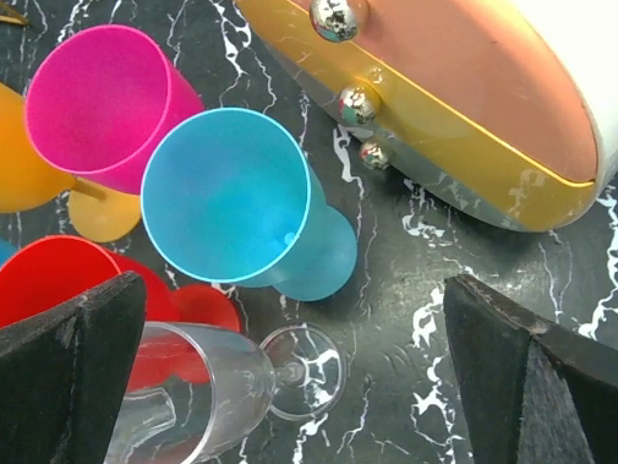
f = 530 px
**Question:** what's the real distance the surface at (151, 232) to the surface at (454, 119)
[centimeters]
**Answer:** 15 cm

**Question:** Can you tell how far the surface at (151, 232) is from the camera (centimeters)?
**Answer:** 25 cm

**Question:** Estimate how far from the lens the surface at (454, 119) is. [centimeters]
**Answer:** 22 cm

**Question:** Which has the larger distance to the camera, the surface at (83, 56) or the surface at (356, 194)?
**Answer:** the surface at (356, 194)

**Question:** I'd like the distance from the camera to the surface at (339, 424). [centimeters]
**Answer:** 37 cm

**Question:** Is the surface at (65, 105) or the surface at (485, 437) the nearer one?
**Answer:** the surface at (485, 437)

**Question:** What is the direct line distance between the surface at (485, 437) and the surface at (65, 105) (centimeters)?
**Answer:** 28 cm

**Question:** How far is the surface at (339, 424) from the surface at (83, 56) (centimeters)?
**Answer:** 28 cm

